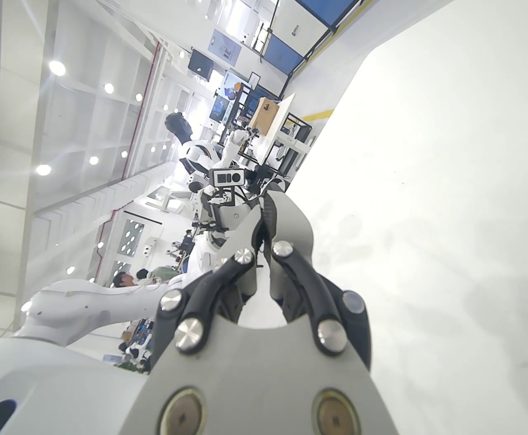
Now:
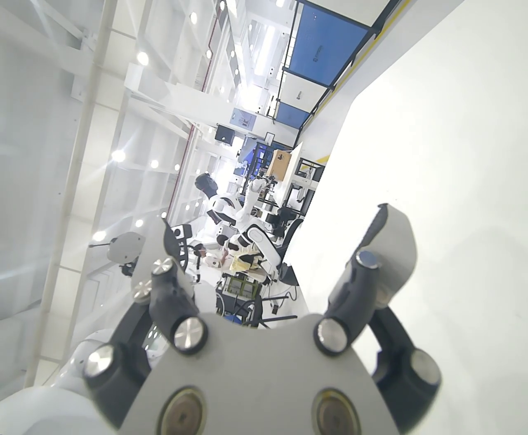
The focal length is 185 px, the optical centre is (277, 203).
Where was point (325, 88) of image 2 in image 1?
[325, 28]
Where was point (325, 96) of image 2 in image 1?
[324, 39]
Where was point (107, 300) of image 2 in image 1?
[62, 239]
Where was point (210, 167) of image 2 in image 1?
[181, 104]
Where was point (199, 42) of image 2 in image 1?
out of view
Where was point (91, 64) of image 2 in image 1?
out of view
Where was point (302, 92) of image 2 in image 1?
[299, 27]
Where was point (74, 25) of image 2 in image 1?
out of view
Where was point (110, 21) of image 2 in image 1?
out of view
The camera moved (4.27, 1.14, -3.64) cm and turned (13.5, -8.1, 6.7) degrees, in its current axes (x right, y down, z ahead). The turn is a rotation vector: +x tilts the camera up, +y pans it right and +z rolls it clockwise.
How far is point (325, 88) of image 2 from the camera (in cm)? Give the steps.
Same point in image 1: (325, 28)
Lens distortion: small
With the camera's turn undone = (325, 28) rotated by (-13.5, 8.1, -6.7) degrees = (327, 87)
Shift in x = 327 - 325 = 2 px, too small to triangulate
Depth by eye ≈ 350.2 cm
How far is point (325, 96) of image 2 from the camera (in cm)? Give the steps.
Same point in image 1: (324, 39)
Lens distortion: small
With the camera's turn undone = (324, 39) rotated by (-13.5, 8.1, -6.7) degrees = (328, 95)
Shift in x = 328 - 325 = 3 px, too small to triangulate
Depth by eye ≈ 377.9 cm
